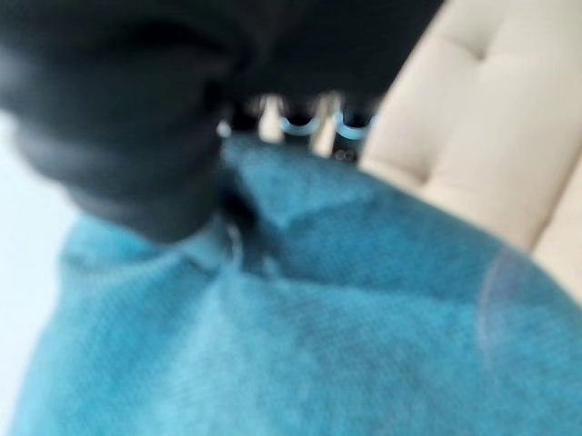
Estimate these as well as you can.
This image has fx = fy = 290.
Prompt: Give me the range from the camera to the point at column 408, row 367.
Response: About 0.069 meters.

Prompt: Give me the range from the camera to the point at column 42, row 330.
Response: About 0.083 meters.

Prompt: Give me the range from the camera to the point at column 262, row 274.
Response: About 0.081 meters.

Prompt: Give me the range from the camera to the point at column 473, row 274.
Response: About 0.076 meters.

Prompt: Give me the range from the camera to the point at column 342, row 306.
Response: About 0.076 meters.

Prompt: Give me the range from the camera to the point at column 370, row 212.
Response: About 0.081 meters.

